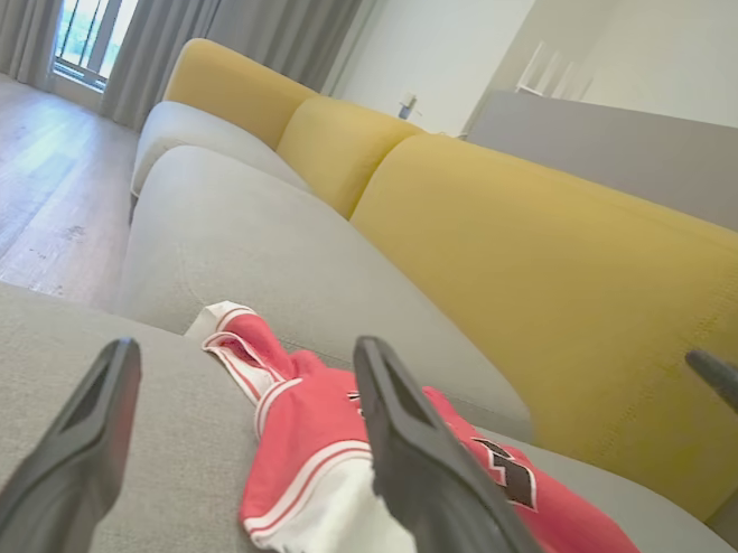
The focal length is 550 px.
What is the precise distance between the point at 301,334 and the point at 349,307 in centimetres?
13.0

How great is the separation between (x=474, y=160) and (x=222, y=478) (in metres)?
1.193

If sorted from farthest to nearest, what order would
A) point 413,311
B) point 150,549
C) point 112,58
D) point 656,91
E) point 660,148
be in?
point 112,58 > point 656,91 > point 660,148 > point 413,311 > point 150,549

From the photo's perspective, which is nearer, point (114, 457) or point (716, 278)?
point (114, 457)

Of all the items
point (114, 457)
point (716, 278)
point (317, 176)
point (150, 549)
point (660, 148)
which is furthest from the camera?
point (317, 176)

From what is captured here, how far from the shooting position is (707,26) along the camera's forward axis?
5.593 ft

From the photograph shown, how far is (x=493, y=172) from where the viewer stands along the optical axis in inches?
49.90

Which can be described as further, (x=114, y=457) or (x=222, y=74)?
(x=222, y=74)

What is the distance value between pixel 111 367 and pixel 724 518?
3.525 ft

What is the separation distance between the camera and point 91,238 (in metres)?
1.423

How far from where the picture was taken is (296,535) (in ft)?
0.692

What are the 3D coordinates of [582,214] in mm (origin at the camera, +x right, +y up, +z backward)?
(343, 100, -1003)

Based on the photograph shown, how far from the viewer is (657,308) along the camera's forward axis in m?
0.809

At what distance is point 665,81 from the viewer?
69.06 inches

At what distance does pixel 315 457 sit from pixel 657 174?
1260mm

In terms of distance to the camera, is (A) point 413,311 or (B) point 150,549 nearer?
(B) point 150,549

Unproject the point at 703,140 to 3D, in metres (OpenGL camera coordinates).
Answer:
(0.649, 0.266, -1.249)

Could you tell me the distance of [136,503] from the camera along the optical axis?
0.714 feet

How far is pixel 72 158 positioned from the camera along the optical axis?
2.058 metres

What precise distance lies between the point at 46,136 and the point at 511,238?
2.051m

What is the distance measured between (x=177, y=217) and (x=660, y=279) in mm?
695

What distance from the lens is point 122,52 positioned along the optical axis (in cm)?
315.5

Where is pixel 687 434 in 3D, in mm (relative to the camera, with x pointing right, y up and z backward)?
(417, -214, -815)
